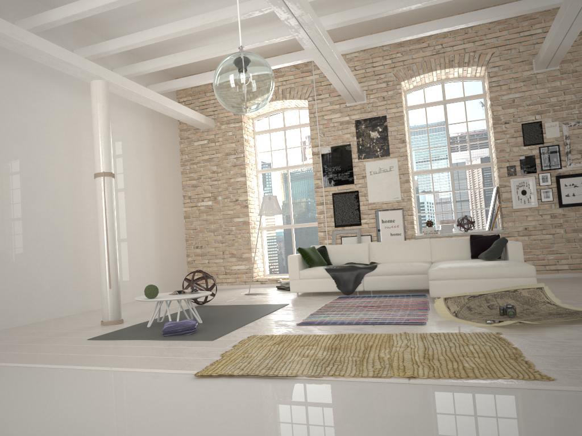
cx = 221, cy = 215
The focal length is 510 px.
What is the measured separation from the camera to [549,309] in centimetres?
514

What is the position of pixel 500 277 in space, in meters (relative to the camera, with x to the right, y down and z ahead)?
(3.27, 0.73, 5.93)

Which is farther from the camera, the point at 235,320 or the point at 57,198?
the point at 57,198

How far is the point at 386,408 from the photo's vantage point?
102 inches

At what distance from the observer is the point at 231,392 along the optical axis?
10.1 ft

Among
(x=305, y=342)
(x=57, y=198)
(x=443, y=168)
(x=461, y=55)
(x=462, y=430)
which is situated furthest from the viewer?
(x=443, y=168)

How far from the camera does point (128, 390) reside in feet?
10.7

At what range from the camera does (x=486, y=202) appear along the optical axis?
31.0 ft

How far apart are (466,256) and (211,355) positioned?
5262 mm

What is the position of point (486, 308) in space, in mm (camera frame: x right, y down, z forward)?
(2712, 952, 5173)

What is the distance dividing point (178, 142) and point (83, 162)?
11.2 feet

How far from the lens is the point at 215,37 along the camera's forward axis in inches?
371

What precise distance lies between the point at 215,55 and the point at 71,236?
3802mm

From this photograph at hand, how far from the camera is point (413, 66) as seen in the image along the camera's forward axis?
939cm

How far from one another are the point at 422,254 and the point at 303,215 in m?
3.29

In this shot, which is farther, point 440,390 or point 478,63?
point 478,63

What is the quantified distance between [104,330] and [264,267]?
581 cm

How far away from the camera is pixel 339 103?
9.95 meters

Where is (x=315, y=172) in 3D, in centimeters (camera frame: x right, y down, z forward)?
(189, -86, 1010)

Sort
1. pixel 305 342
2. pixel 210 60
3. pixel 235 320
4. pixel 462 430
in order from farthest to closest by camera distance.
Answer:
1. pixel 210 60
2. pixel 235 320
3. pixel 305 342
4. pixel 462 430

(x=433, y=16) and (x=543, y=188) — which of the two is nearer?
(x=543, y=188)

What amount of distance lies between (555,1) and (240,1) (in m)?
4.65

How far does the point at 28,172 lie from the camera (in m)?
7.20
